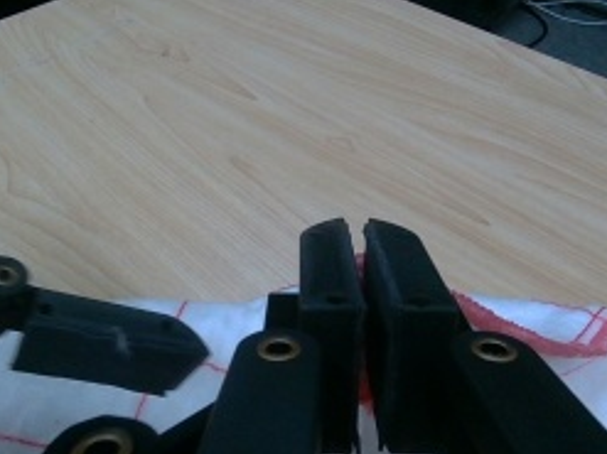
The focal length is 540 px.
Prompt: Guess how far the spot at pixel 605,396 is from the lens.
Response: From the lens, the spot at pixel 605,396 is about 213 mm away.

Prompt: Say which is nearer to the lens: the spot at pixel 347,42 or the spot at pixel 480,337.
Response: The nearer to the camera, of the spot at pixel 347,42 and the spot at pixel 480,337, is the spot at pixel 480,337.

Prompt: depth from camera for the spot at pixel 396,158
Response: The camera is separated from the spot at pixel 396,158 by 329 mm.

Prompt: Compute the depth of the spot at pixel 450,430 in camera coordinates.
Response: From where the picture was taken, the spot at pixel 450,430 is about 74 mm away.

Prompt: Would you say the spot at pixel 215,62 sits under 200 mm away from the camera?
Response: no

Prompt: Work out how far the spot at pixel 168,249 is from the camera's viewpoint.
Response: Relative to the camera, the spot at pixel 168,249 sits at a depth of 277 mm.

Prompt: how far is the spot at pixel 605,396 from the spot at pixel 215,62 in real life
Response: From the spot at pixel 215,62 to the spot at pixel 605,396 it is 327 mm.

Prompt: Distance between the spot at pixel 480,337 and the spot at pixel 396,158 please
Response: A string stretched from the spot at pixel 480,337 to the spot at pixel 396,158 would measure 263 mm.

